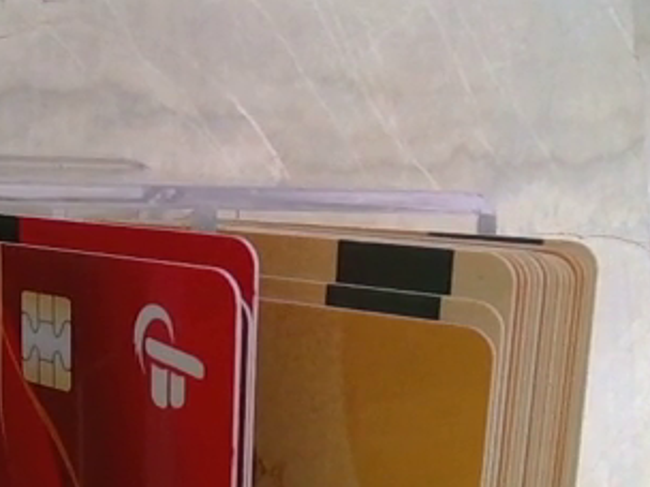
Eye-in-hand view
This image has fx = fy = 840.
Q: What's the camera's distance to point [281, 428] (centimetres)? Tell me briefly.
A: Measured from the camera, point [281, 428] is 9.9 cm away.
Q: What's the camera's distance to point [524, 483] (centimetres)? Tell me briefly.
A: Measured from the camera, point [524, 483] is 9.1 cm away.
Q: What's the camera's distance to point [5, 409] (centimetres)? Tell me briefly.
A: Measured from the camera, point [5, 409] is 9.8 cm away.
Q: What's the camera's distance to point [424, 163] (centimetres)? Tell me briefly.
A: Measured from the camera, point [424, 163] is 17.5 cm away.
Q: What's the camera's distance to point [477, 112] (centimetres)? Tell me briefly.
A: Measured from the camera, point [477, 112] is 18.1 cm away.
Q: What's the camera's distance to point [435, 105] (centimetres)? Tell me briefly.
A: Measured from the camera, point [435, 105] is 17.5 cm away.
